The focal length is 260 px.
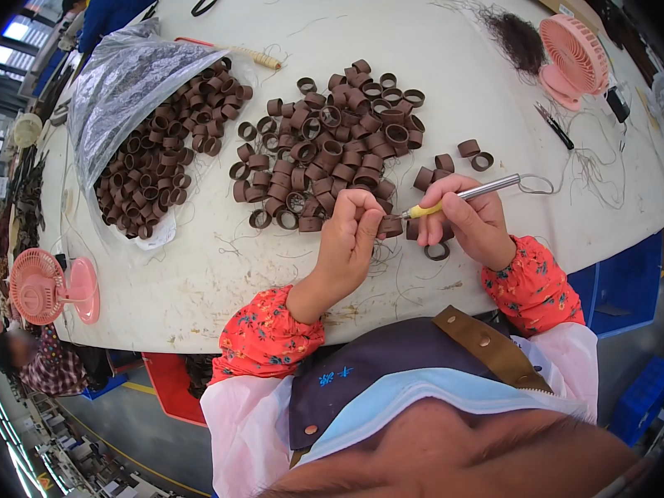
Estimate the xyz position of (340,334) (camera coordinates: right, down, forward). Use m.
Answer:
(0.012, 0.123, 0.352)

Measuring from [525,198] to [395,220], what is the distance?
0.773 ft

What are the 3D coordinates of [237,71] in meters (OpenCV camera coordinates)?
(-0.157, -0.305, 0.334)

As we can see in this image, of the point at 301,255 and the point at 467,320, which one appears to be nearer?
the point at 467,320

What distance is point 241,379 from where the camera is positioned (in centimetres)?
27.3

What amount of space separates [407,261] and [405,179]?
114mm

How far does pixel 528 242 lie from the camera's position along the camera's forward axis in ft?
0.818

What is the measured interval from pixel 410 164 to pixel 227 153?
0.292 m

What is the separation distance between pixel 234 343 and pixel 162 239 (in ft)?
0.801

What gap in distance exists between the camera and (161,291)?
1.327 ft

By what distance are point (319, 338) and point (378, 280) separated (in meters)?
0.112

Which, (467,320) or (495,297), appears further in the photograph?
(495,297)

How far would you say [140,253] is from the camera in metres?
0.384

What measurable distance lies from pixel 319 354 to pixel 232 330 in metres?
0.130

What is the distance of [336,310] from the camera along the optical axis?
13.90 inches

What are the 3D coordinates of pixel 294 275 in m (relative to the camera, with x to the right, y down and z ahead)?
(-0.054, 0.038, 0.364)

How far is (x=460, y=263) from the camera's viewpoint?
326 millimetres

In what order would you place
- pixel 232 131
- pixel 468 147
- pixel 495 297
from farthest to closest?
pixel 232 131 → pixel 468 147 → pixel 495 297

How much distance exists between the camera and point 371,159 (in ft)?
1.035

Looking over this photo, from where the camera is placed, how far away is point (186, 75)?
253 mm

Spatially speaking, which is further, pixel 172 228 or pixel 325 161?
pixel 172 228

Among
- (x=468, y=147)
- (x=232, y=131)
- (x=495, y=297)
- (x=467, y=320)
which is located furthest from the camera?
(x=232, y=131)

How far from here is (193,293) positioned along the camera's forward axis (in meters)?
0.391
